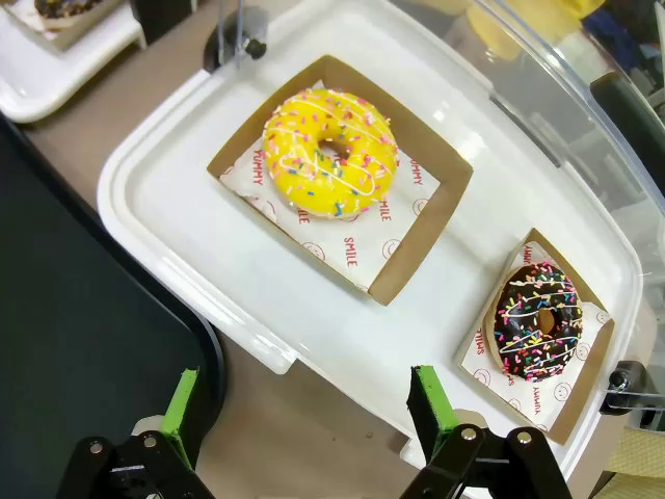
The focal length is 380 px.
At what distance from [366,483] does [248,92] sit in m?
0.313

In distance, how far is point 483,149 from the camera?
312 mm

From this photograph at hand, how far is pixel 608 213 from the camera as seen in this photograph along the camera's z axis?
0.318m

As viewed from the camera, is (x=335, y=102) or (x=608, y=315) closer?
(x=335, y=102)

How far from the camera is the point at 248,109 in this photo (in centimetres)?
26.8

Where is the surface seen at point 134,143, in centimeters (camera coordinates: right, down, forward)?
(-13.5, -7.7, 22.5)

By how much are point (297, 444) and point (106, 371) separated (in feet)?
0.471

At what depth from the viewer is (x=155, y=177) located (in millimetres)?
241

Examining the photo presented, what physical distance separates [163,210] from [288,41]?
17.5 centimetres

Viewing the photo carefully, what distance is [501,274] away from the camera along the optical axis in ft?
0.885

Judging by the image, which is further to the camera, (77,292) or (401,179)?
(401,179)

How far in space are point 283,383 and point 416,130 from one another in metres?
0.207

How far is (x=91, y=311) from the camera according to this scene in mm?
224

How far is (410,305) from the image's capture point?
0.271 meters

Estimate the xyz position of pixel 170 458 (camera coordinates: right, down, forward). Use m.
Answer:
(-0.044, 0.055, 0.085)

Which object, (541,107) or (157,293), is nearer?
(157,293)

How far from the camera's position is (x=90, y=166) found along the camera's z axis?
0.784 feet
